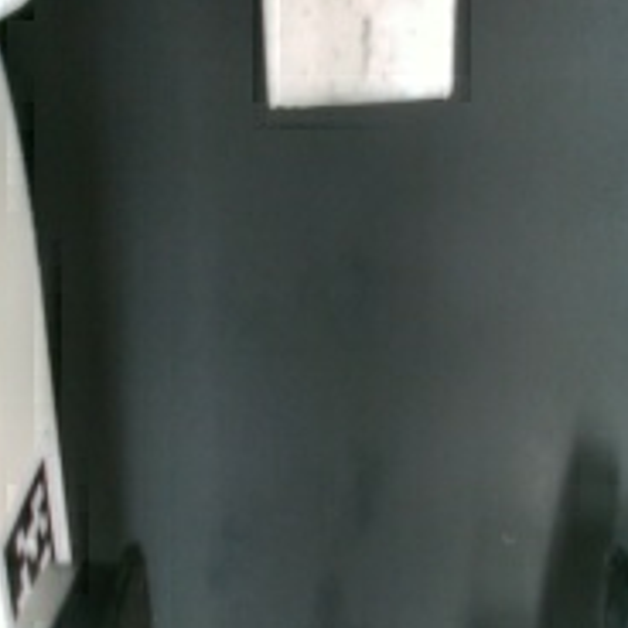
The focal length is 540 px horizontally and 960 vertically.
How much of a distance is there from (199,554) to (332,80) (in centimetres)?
9.0

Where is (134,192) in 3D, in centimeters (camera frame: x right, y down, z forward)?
(-4.1, -1.5, 12.5)

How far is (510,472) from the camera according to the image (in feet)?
0.475

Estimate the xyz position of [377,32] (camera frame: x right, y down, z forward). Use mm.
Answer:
(10, -26, 88)

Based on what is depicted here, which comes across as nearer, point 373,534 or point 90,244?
point 90,244

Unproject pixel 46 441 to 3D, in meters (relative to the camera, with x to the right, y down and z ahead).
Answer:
(-0.064, 0.017, 0.133)

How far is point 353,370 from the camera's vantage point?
0.448ft

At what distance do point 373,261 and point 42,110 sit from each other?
76 mm

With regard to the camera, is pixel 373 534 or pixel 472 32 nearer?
pixel 472 32

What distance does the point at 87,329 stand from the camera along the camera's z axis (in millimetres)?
133

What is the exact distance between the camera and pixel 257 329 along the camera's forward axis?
0.134 m

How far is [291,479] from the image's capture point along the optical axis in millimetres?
144

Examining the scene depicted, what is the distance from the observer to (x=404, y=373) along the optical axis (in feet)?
0.450

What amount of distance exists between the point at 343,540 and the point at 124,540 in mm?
59

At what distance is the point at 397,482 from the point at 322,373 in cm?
2.8

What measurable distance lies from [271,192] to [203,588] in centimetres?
6.7

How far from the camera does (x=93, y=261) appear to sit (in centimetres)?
12.9

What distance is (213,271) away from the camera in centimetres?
13.0

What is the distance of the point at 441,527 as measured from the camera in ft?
0.487

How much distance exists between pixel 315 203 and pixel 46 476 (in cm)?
7.5
